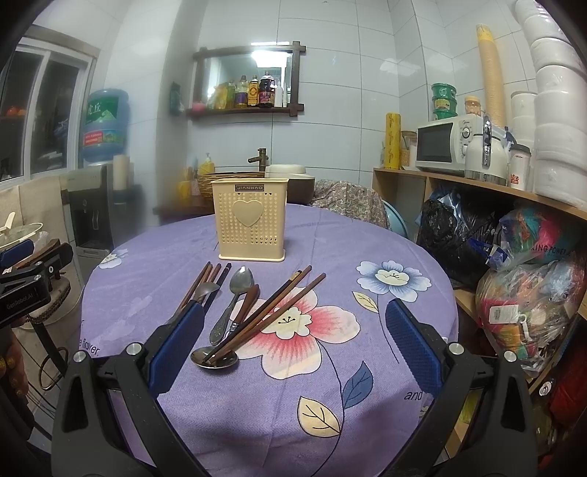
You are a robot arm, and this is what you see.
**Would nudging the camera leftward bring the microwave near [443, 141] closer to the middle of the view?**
no

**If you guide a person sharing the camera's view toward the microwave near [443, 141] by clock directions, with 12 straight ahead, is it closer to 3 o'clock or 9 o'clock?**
3 o'clock

